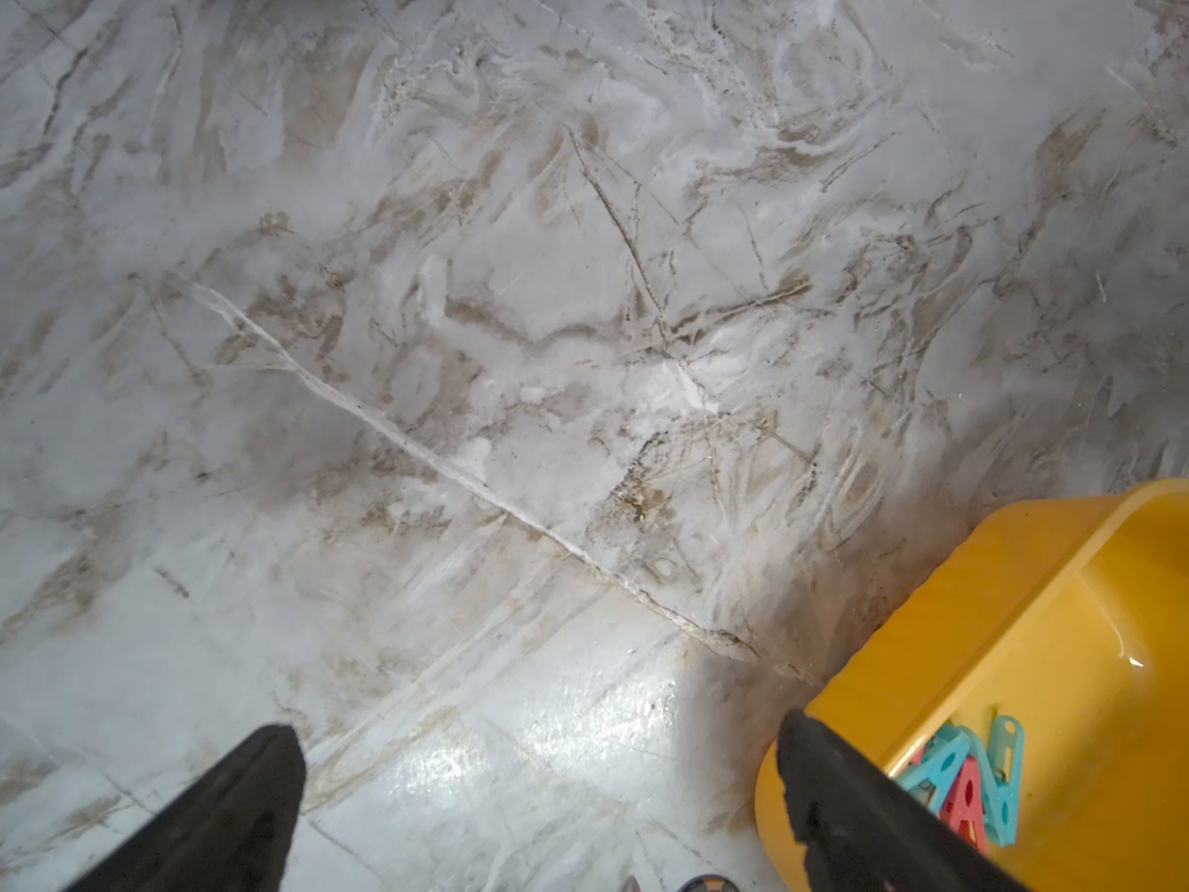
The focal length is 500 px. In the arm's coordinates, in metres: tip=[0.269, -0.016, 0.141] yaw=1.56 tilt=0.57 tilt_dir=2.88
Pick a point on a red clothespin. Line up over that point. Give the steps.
Red clothespin: at (962, 812)
Spot straight below the gripper: (498, 604)
Gap right in the image ≈ 0.222 m
Gap up in the image ≈ -0.099 m
Image right, in the arm's axes = (cos(yaw), sin(yaw)) = (cos(1.56), sin(1.56)) = (0.011, 1.000)
Image up, in the arm's axes = (-sin(yaw), cos(yaw)) = (-1.000, 0.011)
Move = gap right × image right + gap up × image up = 0.222 × (0.011, 1.000) + (-0.099) × (-1.000, 0.011) = (0.101, 0.221) m
New position = tip + move = (0.269, -0.016) + (0.101, 0.221) = (0.370, 0.205) m
Distance to move = √(0.101² + 0.221²) = 0.243 m
Lined up before moving (within 0.02 m)? 0.243 ≥ 0.02, so no
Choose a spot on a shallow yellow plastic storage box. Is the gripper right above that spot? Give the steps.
Shallow yellow plastic storage box: at (1086, 624)
Spot straight below the gripper: (498, 604)
Gap right in the image ≈ 0.315 m
Gap up in the image ≈ -0.021 m
Image right, in the arm's axes = (cos(yaw), sin(yaw)) = (cos(1.56), sin(1.56)) = (0.011, 1.000)
Image up, in the arm's axes = (-sin(yaw), cos(yaw)) = (-1.000, 0.011)
Move = gap right × image right + gap up × image up = 0.315 × (0.011, 1.000) + (-0.021) × (-1.000, 0.011) = (0.024, 0.315) m
New position = tip + move = (0.269, -0.016) + (0.024, 0.315) = (0.293, 0.299) m
Distance to move = √(0.024² + 0.315²) = 0.316 m
Lined up (within 0.02 m)? 0.316 ≥ 0.02, so no
